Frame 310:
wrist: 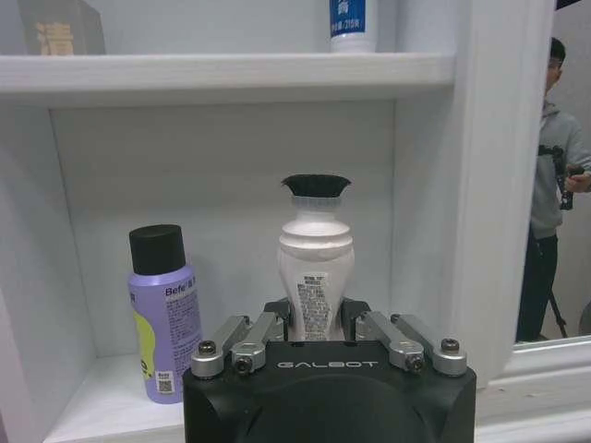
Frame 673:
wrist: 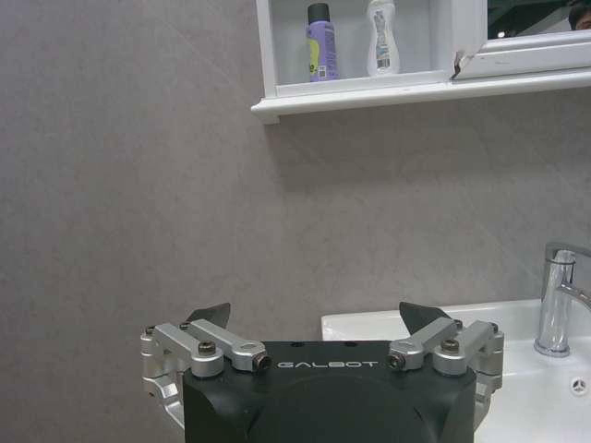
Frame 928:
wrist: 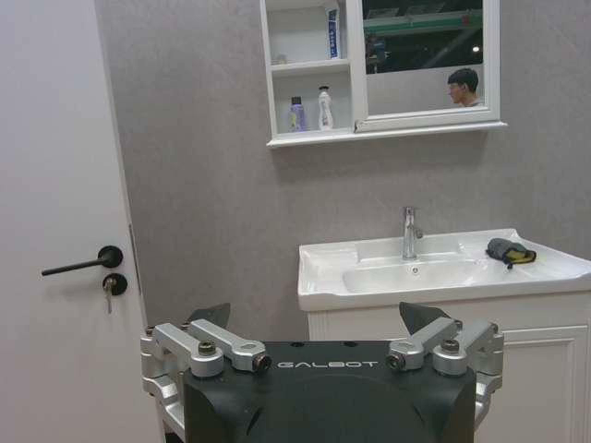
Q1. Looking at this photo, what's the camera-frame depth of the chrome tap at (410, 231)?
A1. 127.4 cm.

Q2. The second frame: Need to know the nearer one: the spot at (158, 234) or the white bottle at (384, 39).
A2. The white bottle at (384, 39).

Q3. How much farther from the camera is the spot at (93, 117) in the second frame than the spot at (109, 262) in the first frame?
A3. 36.5 cm.

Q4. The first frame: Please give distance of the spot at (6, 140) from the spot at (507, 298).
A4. 31.4 cm.

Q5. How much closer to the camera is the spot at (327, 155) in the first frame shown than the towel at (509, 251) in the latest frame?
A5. 85.4 cm.

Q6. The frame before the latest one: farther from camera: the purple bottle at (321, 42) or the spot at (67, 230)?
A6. The spot at (67, 230).

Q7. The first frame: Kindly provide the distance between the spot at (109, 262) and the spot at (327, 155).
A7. 20.0 cm.

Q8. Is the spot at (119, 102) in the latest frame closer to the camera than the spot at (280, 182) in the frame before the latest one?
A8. No.

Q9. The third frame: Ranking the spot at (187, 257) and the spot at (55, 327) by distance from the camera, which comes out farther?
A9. The spot at (187, 257).

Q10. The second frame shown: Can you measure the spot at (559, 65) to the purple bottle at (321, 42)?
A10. 34.0 cm.

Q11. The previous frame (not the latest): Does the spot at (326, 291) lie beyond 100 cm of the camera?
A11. No.

